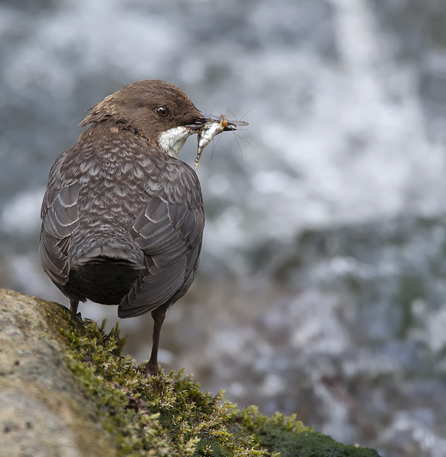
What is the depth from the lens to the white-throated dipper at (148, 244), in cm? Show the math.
Edges: (220, 116), (150, 374)
Real size across the view ~ 10.1 cm
Apparent size = sqrt((220 - 150)**2 + (374 - 116)**2) = 267 px
Focal length ~ 11880 px
Distance = focal length * real size / apparent size = 11880 * 10.1 / 267 = 449.4 cm
